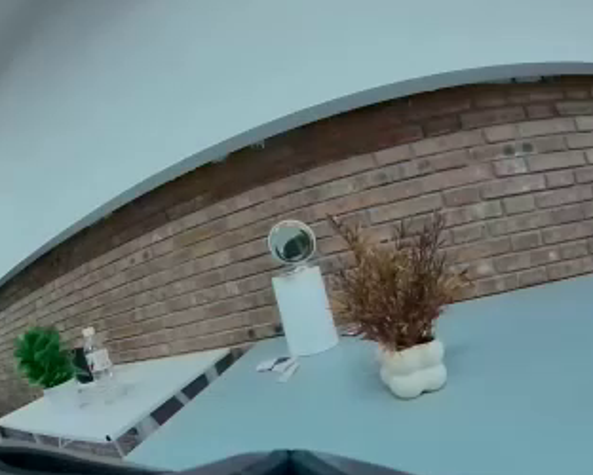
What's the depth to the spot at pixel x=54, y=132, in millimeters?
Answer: About 1089 mm.
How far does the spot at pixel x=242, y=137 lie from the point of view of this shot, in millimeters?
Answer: About 906 mm.
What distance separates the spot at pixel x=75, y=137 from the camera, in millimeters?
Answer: About 1050 mm.
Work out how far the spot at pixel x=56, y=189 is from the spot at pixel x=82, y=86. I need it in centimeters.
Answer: About 45.6 cm.
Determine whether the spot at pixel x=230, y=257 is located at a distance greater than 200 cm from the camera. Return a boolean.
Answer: False
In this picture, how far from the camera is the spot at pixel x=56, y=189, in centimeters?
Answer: About 108.1 cm.
